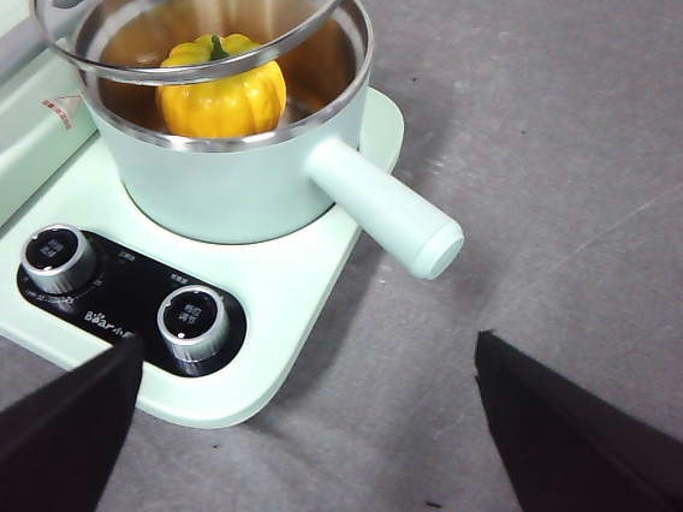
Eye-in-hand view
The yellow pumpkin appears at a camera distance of 32.1 centimetres.
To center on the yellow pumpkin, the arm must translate left.
